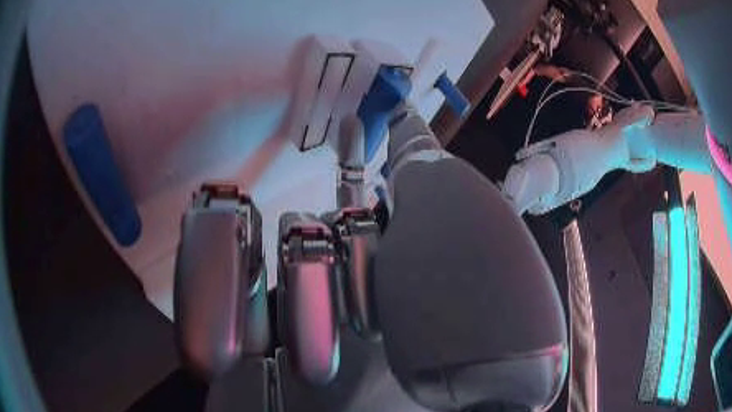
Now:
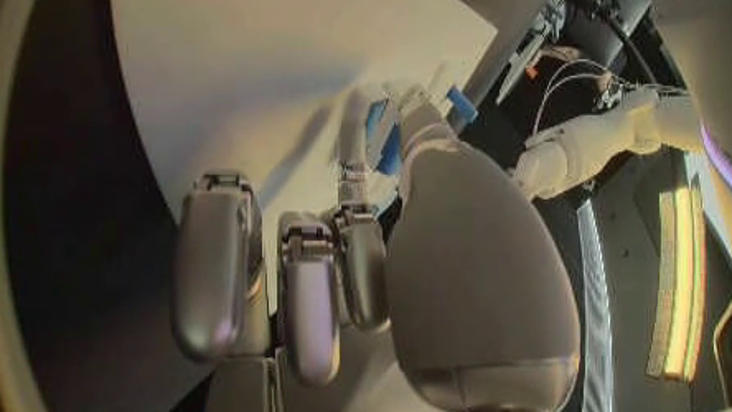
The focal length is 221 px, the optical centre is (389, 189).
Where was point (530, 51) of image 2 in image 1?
[522, 69]
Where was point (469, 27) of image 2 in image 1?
[468, 6]
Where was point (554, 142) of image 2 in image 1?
[546, 155]
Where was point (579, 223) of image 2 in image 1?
[565, 242]
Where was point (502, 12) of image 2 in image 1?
[500, 2]
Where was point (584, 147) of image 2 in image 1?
[577, 162]
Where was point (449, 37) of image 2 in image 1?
[442, 7]
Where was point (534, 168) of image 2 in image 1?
[524, 182]
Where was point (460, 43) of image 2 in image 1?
[455, 22]
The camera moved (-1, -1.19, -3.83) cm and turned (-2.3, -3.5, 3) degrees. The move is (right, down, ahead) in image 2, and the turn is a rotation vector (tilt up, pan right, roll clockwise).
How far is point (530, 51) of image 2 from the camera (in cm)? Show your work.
Match in image 1: (522, 69)
Lens distortion: too large to triangulate
Depth ≈ 131.9 cm
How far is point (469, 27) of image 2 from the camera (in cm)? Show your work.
Match in image 1: (468, 6)
Lens distortion: too large to triangulate
Depth ≈ 19.9 cm
